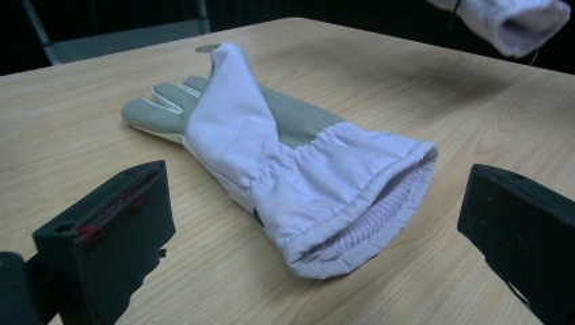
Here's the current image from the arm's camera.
The point at (482, 241) is at a depth of 8.2 cm.
distance from the point at (163, 37) to the point at (548, 209) is roughly 121.8 cm
The depth of the point at (163, 37) is 106.6 cm.
From the camera's viewpoint, the closer of the point at (223, 172) and the point at (60, 98) is the point at (223, 172).
Of the point at (548, 209) and the point at (157, 155), the lower depth value goes to the point at (548, 209).
